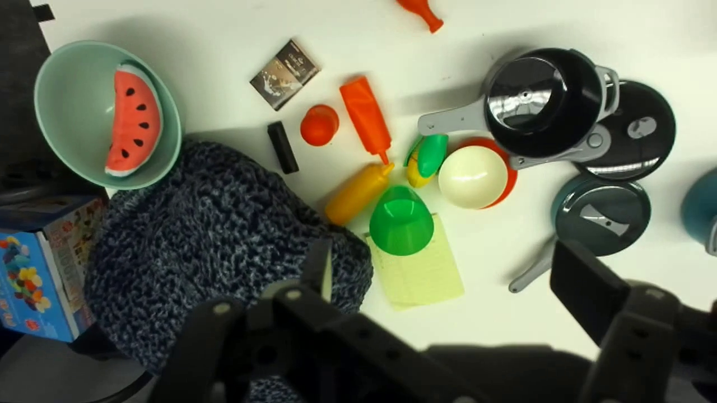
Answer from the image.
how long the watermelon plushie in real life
approx. 0.113 m
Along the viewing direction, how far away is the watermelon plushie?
approx. 0.485 m
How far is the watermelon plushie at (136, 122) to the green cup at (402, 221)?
approx. 0.345 m
